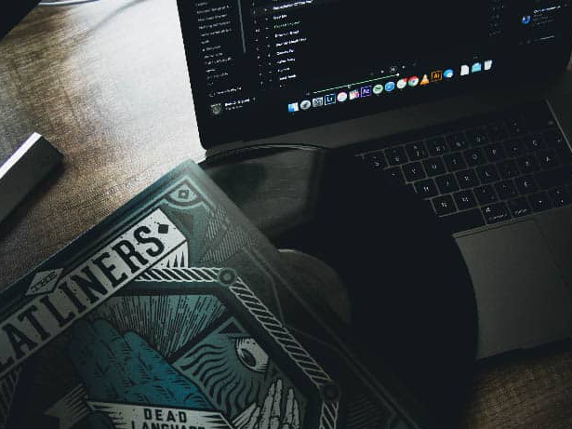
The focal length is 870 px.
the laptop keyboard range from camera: 77.4 cm
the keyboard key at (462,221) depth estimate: 75.3 cm
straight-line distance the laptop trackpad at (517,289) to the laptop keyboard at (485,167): 11.6 cm
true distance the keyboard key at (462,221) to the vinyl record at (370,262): 8.8 cm
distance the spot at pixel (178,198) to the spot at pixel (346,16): 20.8 cm
